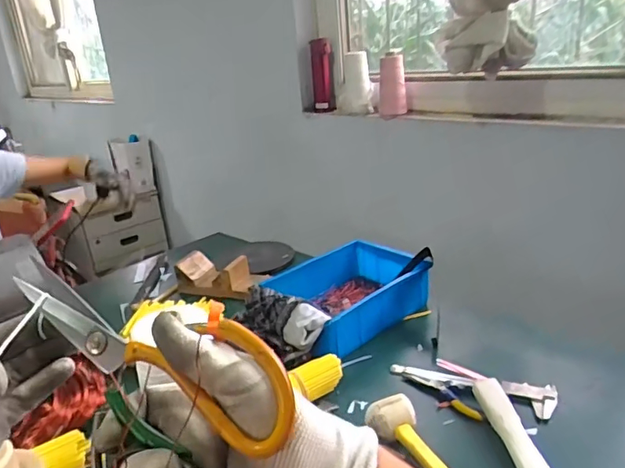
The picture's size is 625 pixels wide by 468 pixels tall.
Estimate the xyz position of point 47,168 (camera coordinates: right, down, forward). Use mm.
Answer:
(-732, -181, 1399)

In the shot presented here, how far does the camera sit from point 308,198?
2243 mm

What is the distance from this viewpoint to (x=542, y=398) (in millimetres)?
705

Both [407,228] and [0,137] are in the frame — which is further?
[407,228]

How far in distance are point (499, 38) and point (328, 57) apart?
0.717 m

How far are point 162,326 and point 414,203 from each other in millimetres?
1601

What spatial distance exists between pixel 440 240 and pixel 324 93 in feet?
2.119

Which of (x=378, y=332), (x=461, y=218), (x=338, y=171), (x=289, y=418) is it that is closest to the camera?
(x=289, y=418)

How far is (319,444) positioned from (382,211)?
1669 millimetres

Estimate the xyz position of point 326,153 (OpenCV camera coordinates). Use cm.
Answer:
(5.6, -32.8, 206.1)

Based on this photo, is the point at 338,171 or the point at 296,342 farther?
the point at 338,171

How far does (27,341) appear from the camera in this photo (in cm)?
31.1

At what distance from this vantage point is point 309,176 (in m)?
2.190

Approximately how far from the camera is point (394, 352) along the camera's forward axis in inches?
33.41

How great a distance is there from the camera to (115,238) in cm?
269.5

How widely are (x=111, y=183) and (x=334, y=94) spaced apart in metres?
0.849

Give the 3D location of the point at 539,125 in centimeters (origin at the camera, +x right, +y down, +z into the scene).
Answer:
(54.4, -26.0, 121.1)

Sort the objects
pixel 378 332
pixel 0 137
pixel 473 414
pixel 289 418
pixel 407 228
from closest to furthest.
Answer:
pixel 289 418 → pixel 473 414 → pixel 378 332 → pixel 0 137 → pixel 407 228

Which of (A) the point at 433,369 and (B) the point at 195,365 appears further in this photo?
(A) the point at 433,369

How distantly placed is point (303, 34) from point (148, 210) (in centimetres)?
153.3

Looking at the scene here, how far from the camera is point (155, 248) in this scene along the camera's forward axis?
286.1cm

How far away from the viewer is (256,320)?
877 mm

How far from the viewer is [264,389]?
0.261m
